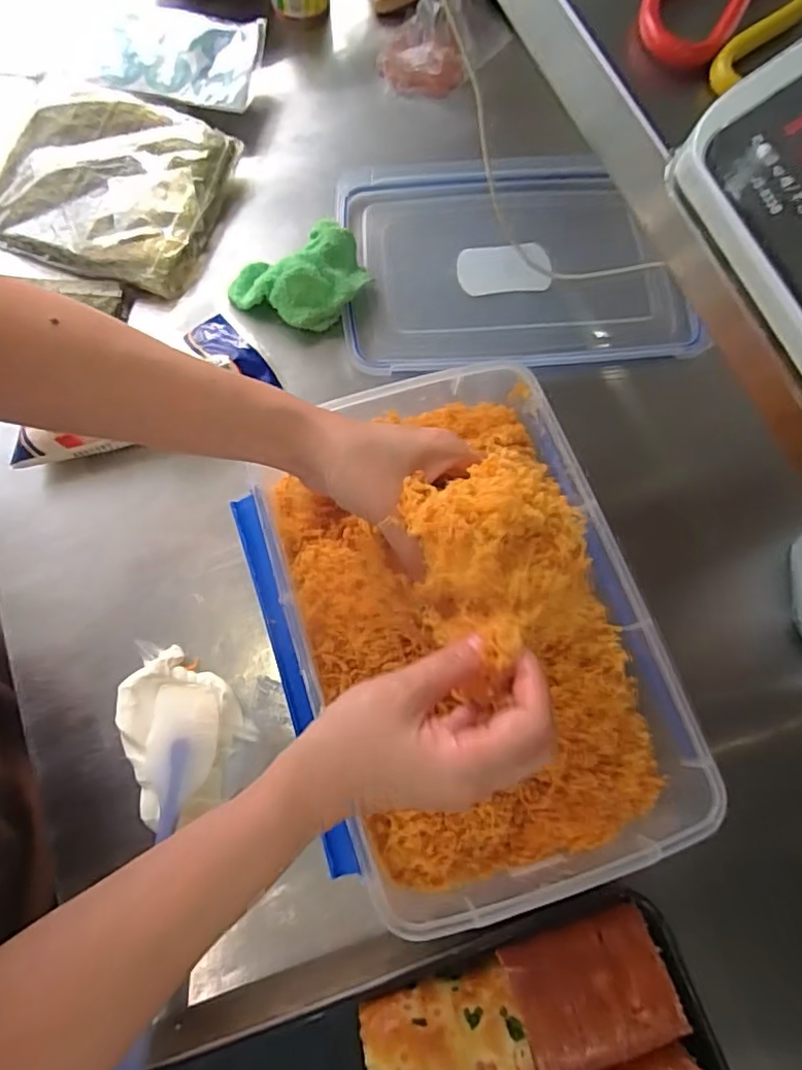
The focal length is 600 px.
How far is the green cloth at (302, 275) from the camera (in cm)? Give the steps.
Edges: (234, 307), (353, 235)
Physical size ≈ 14.1 cm
Apparent size = √((353 − 234)² + (307 − 235)²) = 139 px
Distance from the camera = focal length × physical size ÷ apparent size = 600 × 14.1 ÷ 139 = 60.9 cm
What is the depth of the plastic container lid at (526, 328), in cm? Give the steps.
Edges: (342, 324), (689, 302)
Physical size ≈ 36.2 cm
Apparent size = √((689 − 342)² + (324 − 302)²) = 348 px
Distance from the camera = focal length × physical size ÷ apparent size = 600 × 36.2 ÷ 348 = 62.4 cm
